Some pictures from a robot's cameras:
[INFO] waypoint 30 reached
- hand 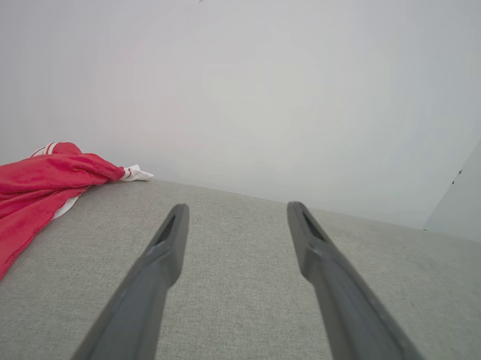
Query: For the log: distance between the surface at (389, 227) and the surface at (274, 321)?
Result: 0.373 meters
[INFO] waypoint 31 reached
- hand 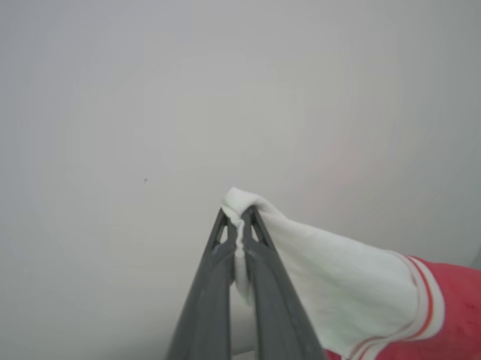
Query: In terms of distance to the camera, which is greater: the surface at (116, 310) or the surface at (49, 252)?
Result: the surface at (116, 310)
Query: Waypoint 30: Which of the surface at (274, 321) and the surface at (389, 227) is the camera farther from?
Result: the surface at (389, 227)
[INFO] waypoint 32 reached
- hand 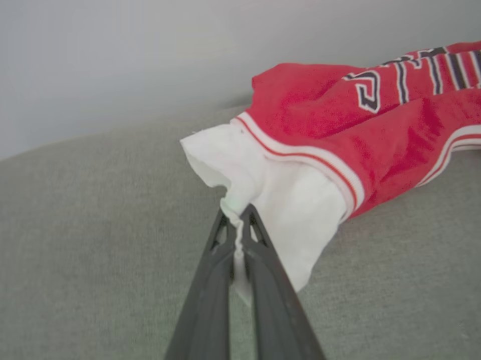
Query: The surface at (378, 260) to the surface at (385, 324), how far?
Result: 0.044 meters
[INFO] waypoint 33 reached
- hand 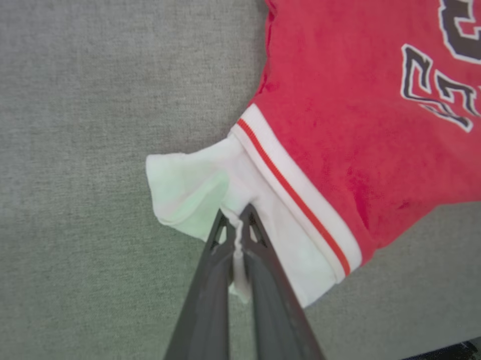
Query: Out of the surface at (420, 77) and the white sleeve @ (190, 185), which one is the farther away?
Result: the surface at (420, 77)
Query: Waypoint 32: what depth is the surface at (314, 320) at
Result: 0.175 meters
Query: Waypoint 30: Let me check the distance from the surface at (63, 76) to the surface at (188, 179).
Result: 0.357 meters
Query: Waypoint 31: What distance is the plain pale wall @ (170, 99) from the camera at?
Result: 0.348 meters
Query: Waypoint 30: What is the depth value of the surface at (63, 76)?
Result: 0.516 meters
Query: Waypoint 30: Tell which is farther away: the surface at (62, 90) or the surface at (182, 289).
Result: the surface at (62, 90)
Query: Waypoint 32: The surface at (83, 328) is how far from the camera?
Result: 0.191 meters
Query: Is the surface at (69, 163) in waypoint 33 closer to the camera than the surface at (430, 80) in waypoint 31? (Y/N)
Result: Y
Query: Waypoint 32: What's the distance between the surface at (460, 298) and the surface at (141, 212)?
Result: 0.262 meters
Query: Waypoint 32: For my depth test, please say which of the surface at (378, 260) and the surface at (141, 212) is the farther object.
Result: the surface at (141, 212)
